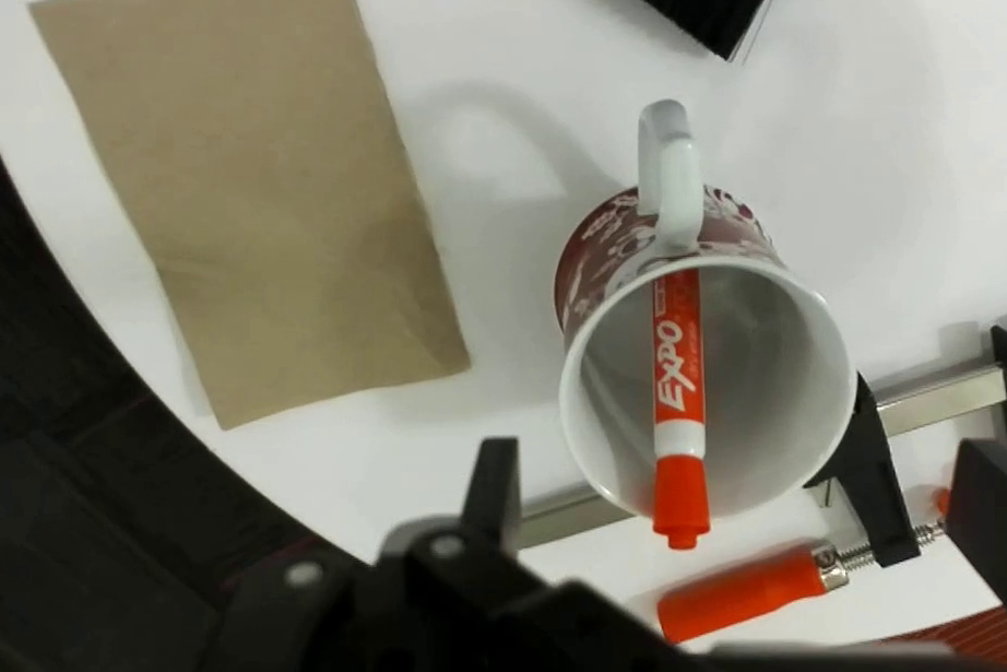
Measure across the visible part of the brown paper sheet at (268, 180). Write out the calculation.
True size ≈ 10.6 cm
Endpoints: (134, 224), (399, 138)
Size in pixels = √((399 - 134)² + (224 - 138)²) = 279 px
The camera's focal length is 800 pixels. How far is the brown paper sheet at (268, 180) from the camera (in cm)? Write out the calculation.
Distance from the camera = focal length × true size / size in pixels = 800 × 10.6 / 279 = 30.4 cm
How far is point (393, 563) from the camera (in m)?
0.117
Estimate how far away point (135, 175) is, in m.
0.293
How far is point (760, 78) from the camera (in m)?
0.289
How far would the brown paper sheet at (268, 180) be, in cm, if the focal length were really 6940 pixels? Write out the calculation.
Distance from the camera = focal length × true size / size in pixels = 6940 × 10.6 / 279 = 263.7 cm
